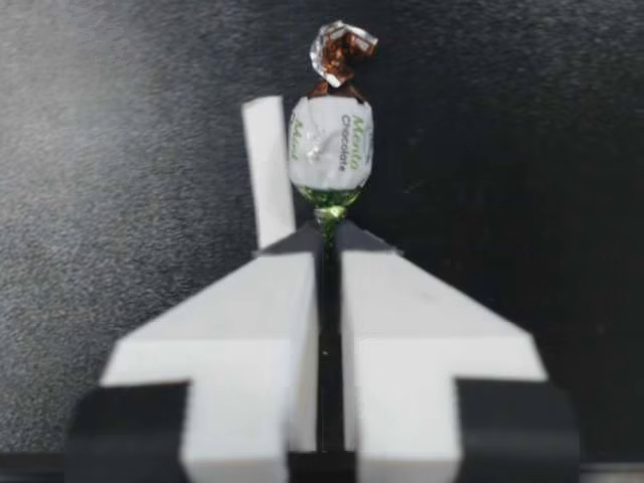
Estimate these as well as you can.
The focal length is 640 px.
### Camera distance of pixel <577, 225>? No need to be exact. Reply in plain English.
Along the camera's viewing axis, pixel <577, 225> is 0.14 m out.

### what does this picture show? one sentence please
a wrapped mint chocolate candy with a white strip beside it on a dark surface, right at the tips of a white and black gripper.

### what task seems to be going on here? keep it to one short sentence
the gripper seems to be picking up or placing a wrapped candy.

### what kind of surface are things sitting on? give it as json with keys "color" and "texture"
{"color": "black", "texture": "finely speckled"}

